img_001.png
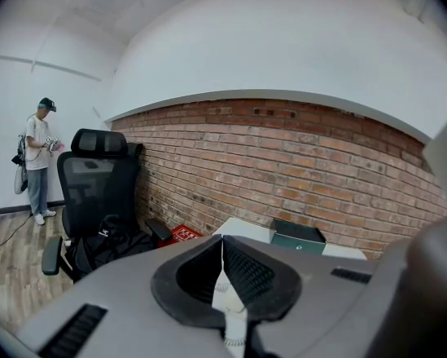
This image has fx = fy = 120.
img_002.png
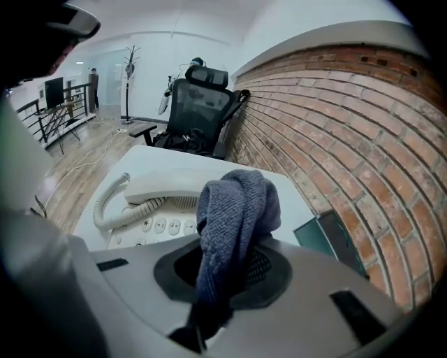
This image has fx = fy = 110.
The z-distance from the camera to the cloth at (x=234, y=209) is 3 inches.
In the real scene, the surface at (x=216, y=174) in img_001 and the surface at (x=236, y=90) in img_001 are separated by 19 inches, point to point.
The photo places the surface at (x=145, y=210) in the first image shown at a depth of 46 inches.
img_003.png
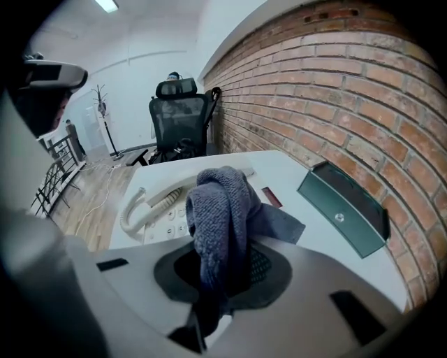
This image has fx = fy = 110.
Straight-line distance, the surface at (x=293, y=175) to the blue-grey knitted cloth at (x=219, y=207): 13 inches.
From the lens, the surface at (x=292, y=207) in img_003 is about 9 inches away.
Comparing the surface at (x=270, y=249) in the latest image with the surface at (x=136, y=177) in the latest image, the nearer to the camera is the surface at (x=270, y=249) in the latest image.
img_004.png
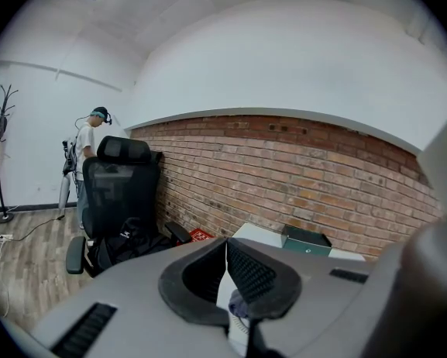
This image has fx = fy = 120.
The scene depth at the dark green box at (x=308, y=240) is 18 inches.
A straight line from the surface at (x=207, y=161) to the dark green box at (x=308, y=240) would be 33 inches long.
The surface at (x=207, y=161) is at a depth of 36 inches.
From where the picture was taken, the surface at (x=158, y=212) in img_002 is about 5 inches away.
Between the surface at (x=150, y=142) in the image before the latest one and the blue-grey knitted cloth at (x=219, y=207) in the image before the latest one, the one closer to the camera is the blue-grey knitted cloth at (x=219, y=207) in the image before the latest one.
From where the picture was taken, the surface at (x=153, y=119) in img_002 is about 84 inches away.
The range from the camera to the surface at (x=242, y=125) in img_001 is 26 inches.
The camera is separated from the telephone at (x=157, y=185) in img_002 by 5 inches.
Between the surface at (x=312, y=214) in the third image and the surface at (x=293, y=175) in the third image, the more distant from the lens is the surface at (x=293, y=175) in the third image.
